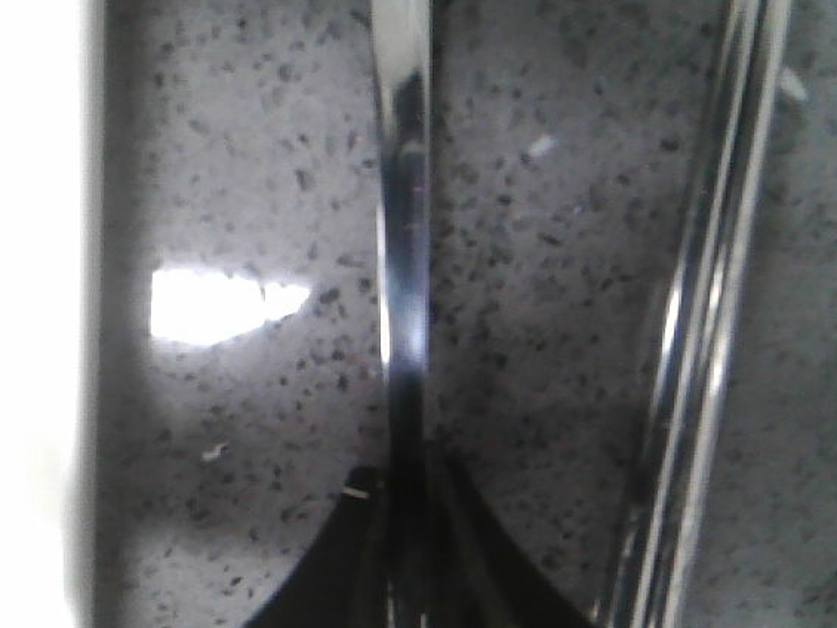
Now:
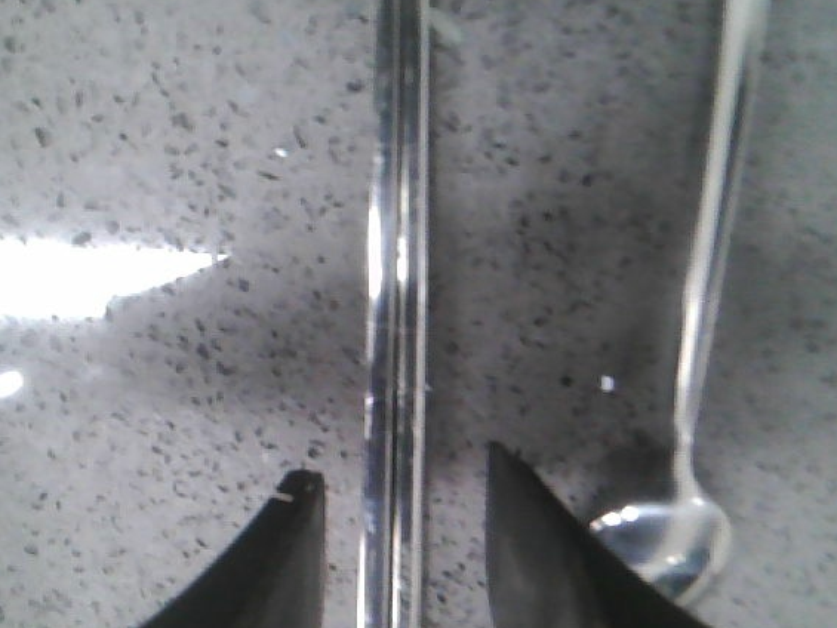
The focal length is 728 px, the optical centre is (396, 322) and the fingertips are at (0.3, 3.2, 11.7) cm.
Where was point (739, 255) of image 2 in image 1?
out of view
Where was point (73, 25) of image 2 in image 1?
[359, 56]
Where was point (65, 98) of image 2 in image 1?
[337, 137]
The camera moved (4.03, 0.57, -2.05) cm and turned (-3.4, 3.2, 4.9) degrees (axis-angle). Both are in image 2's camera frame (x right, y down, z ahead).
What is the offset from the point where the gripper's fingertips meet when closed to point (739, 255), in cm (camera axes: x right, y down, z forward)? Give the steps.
Same point in image 1: out of view, so can't triangulate
Depth ≈ 15.0 cm
Right of the camera = (x - centre x) * depth / focal length = (739 - 396) * 15.0 / 728 = 7.1 cm
Down from the camera = (y - centre y) * depth / focal length = (255 - 322) * 15.0 / 728 = -1.4 cm
Offset = (right, down, depth) - fingertips = (7.1, -1.4, 15.0) - (0.3, 3.2, 11.7) = (6.8, -4.6, 3.3) cm
Between the fingers? no
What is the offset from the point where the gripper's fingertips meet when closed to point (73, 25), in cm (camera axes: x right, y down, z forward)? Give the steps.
Same point in image 1: (359, 56)
Lens distortion: small
Corrected for the turn = (359, 56) rotated by (3.4, -3.2, -4.9) degrees = (292, 10)
Shift in x = 292 - 73 = 219 px
Pixels from centre = 292 - 396 = -104 px
Depth = (focal length * move right - pixels from centre * move ahead) / shift = (728 * 4.03 - (-104) * (-2.05)) / 219 = (2933.84 - 213.2) / 219 = 2720.64 / 219 = 12.4 cm
Right of the camera = (x - centre x) * depth / focal length = (73 - 396) * 12.4 / 728 = -5.5 cm
Down from the camera = (y - centre y) * depth / focal length = (25 - 322) * 12.4 / 728 = -5.1 cm
Offset = (right, down, depth) - fingertips = (-5.5, -5.1, 12.4) - (0.3, 3.2, 11.7) = (-5.8, -8.3, 0.7) cm
Between the fingers? no
